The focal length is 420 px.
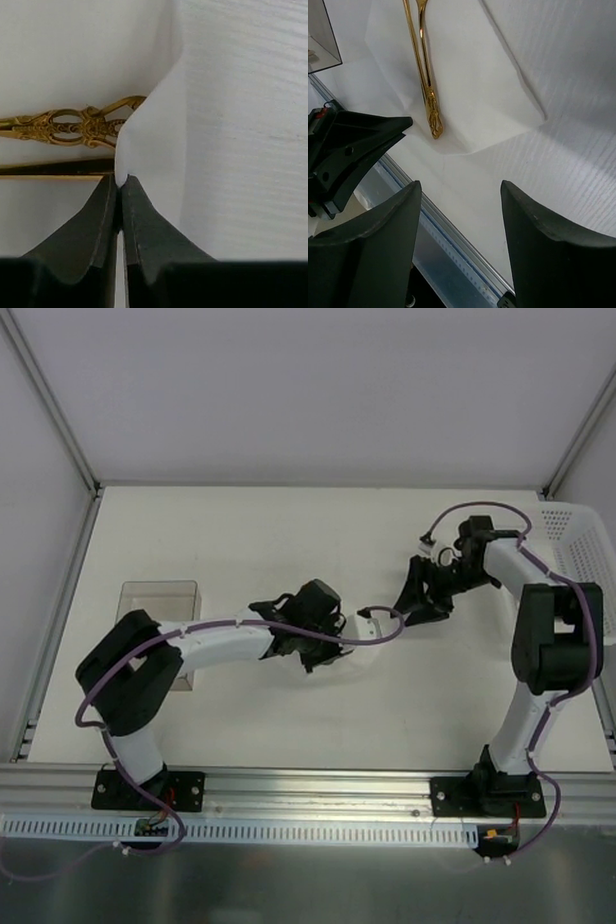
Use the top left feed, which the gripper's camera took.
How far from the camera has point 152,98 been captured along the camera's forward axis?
0.169m

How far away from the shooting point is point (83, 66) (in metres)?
0.167

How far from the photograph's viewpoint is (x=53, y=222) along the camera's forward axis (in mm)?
189

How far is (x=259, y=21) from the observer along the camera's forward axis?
0.164 metres

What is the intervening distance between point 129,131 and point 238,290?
0.141 metres

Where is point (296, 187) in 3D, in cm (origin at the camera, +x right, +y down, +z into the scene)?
(6.1, 1.4, 18.5)

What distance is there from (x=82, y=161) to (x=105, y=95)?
31 millimetres

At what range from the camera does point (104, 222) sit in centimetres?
9.9

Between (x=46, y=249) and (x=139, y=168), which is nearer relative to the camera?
(x=46, y=249)

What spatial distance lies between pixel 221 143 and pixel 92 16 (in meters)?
0.074

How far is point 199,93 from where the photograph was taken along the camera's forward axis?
0.172 meters

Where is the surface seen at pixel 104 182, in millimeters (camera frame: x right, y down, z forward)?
(-16, 9, 135)

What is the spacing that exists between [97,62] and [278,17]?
0.073 meters

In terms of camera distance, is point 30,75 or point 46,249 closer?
point 46,249

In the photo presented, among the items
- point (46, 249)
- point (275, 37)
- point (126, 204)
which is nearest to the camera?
point (46, 249)

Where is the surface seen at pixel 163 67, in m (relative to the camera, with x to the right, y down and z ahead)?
(0.003, -0.035, 0.168)

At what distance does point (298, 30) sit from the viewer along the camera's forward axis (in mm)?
165

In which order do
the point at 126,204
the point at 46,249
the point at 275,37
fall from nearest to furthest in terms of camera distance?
the point at 46,249 → the point at 126,204 → the point at 275,37

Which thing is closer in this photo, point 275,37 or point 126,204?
point 126,204

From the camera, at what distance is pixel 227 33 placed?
16.5cm

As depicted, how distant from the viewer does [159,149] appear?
0.175 metres

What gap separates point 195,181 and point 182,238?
9.3cm

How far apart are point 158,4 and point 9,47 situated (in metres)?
0.063
